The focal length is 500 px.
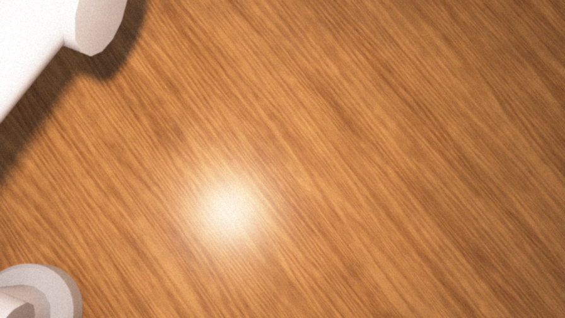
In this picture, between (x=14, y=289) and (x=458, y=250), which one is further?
(x=458, y=250)

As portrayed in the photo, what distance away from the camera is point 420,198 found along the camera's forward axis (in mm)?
586

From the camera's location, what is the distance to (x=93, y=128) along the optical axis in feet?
1.930

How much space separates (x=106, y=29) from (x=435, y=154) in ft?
1.278

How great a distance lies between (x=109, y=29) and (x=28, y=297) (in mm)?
268

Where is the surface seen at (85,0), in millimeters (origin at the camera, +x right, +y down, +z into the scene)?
(-142, -115, 362)

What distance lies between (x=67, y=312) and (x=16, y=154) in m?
0.196

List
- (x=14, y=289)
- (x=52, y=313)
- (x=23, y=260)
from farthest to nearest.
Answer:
(x=23, y=260), (x=52, y=313), (x=14, y=289)

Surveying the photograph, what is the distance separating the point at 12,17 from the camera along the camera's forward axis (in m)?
0.333

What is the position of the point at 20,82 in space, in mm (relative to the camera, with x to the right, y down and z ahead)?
(-175, -51, 335)

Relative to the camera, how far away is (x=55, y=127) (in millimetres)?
587

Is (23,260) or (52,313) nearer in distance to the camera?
(52,313)

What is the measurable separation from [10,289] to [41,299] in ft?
0.134

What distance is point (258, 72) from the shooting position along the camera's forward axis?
60.9 cm

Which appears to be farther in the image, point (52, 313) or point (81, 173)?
point (81, 173)

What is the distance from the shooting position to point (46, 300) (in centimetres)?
51.2

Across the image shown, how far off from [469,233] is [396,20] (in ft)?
0.902

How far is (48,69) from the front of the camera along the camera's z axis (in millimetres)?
600

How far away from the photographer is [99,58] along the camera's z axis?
60.5cm

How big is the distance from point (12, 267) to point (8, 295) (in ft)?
0.414

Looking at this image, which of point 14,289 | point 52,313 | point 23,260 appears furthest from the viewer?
point 23,260

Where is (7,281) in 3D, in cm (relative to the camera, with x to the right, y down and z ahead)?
(-28.5, 12.7, 51.8)

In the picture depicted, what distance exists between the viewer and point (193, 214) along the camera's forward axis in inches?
22.55
